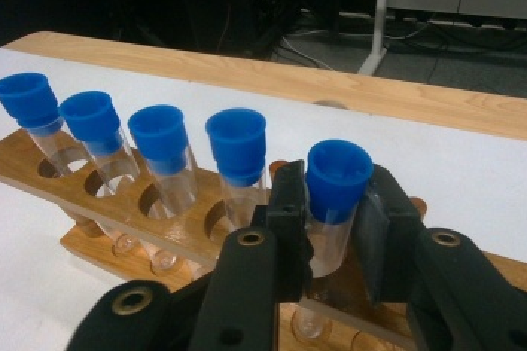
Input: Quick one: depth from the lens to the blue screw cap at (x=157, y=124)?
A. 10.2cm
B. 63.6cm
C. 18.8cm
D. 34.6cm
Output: A
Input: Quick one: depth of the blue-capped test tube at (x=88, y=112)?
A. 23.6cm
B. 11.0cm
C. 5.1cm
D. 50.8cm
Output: B
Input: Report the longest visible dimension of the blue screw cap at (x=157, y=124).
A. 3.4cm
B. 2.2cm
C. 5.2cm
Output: B
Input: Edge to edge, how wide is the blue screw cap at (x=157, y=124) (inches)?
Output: 0.5in
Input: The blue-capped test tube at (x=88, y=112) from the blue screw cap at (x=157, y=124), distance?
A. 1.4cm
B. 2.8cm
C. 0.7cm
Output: B
